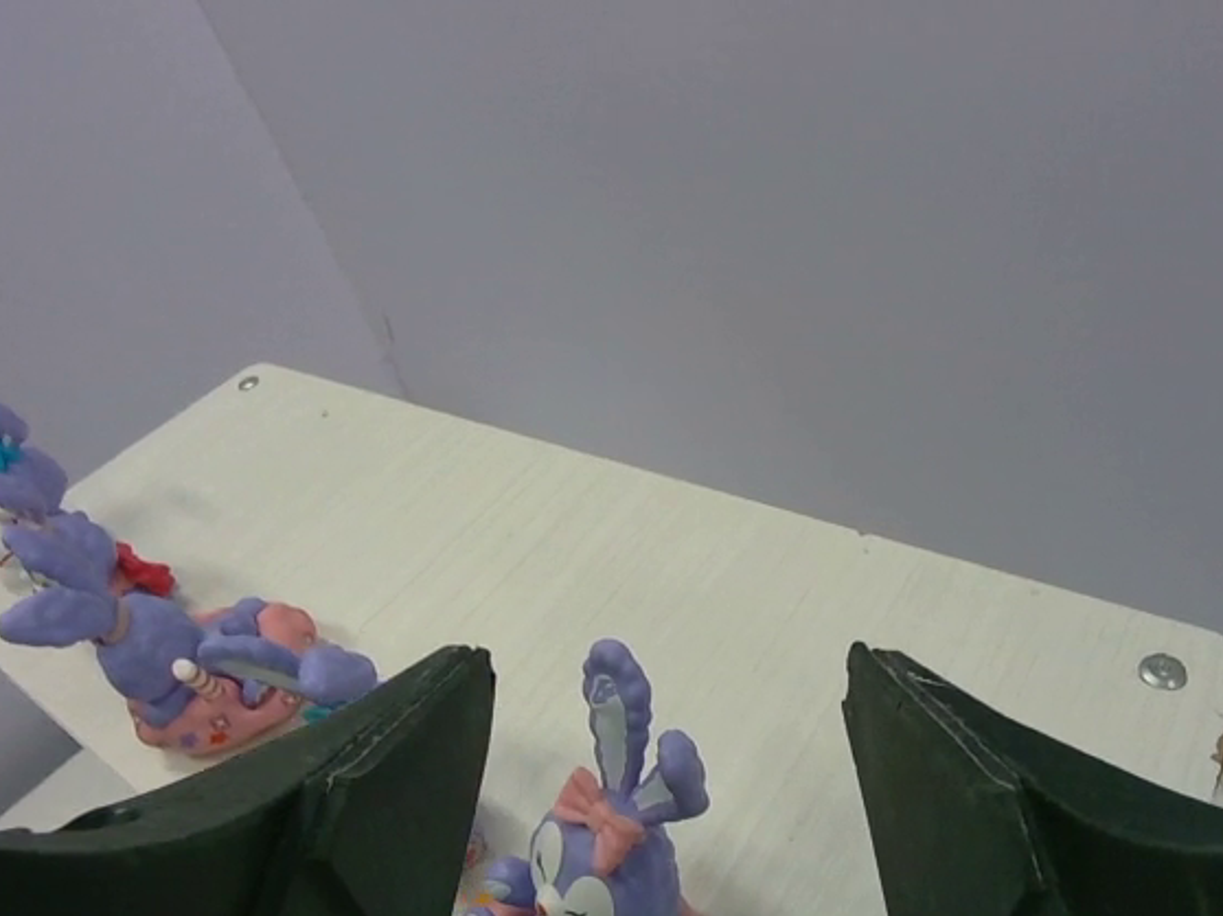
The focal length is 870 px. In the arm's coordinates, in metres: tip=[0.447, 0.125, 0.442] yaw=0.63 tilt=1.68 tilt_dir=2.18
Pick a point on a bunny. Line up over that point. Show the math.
Bunny: at (601, 888)
Spot straight below the gripper: (733, 877)
Error right in the picture ≈ -0.022 m
Error up in the picture ≈ -0.021 m
Picture right, in the arm's axes = (cos(yaw), sin(yaw)) = (cos(0.63), sin(0.63)) = (0.808, 0.589)
Picture up, in the arm's axes = (-sin(yaw), cos(yaw)) = (-0.589, 0.808)
Move = error right × picture right + error up × picture up = -0.022 × (0.808, 0.589) + (-0.021) × (-0.589, 0.808) = (-0.005, -0.030) m
Target = tip + move = (0.447, 0.125) + (-0.005, -0.030) = (0.442, 0.095) m
Length of the move = √((-0.005)² + (-0.030)²) = 0.030 m
Already lined up (within 0.02 m)? 0.030 ≥ 0.02, so no
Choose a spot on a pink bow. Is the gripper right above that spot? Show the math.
Pink bow: at (581, 805)
Spot straight below the gripper: (733, 877)
Error right in the picture ≈ -0.025 m
Error up in the picture ≈ -0.007 m, after correcting for the viewing angle (in raw pixels, the point is above the landing spot)
Picture right, in the arm's axes = (cos(yaw), sin(yaw)) = (cos(0.63), sin(0.63)) = (0.808, 0.589)
Picture up, in the arm's axes = (-sin(yaw), cos(yaw)) = (-0.589, 0.808)
Move = error right × picture right + error up × picture up = -0.025 × (0.808, 0.589) + (-0.007) × (-0.589, 0.808) = (-0.016, -0.020) m
Target = tip + move = (0.447, 0.125) + (-0.016, -0.020) = (0.431, 0.105) m
Length of the move = √((-0.016)² + (-0.020)²) = 0.026 m
Lined up (within 0.02 m)? 0.026 ≥ 0.02, so no
